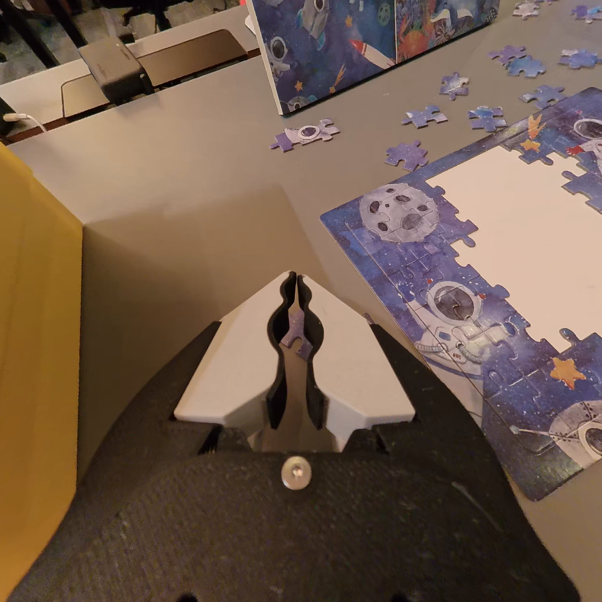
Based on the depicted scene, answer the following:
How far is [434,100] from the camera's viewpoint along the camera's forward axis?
0.263 metres

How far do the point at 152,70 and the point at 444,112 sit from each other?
39.1cm

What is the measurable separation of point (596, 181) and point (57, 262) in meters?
0.418

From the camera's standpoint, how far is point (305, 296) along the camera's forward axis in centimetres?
12.2

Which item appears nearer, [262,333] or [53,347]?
[262,333]

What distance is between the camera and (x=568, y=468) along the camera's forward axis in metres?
0.128

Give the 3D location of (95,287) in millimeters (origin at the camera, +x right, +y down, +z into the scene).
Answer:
(-168, -11, 207)

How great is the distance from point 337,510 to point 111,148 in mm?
388

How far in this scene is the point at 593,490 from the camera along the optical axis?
12.3cm

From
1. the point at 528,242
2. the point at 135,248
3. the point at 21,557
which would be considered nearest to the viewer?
the point at 21,557

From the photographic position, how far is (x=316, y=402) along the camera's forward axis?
0.076 meters

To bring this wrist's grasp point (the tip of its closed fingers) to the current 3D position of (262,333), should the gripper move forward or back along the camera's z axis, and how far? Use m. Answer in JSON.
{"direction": "back", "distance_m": 0.062}

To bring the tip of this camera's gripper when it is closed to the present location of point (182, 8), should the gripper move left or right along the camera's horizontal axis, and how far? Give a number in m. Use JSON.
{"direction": "left", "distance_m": 1.036}

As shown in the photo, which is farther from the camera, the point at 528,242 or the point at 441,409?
the point at 528,242

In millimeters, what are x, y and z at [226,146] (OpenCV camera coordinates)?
(-79, -163, 267)

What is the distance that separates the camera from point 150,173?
26.1 centimetres

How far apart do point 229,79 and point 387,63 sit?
0.194m

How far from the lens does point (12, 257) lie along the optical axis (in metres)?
0.151

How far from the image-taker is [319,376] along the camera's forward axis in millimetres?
75

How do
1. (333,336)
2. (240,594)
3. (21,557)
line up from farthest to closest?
1. (21,557)
2. (333,336)
3. (240,594)

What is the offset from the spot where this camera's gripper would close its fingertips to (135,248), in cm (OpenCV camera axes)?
(-14.4, -3.1, 6.7)

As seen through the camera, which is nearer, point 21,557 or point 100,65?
point 21,557

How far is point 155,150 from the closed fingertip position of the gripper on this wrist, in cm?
25.1

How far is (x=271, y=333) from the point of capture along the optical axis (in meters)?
0.092

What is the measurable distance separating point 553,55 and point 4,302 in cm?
52.9

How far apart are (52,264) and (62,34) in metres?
3.704

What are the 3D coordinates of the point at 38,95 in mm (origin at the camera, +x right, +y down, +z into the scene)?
(-371, -291, 357)
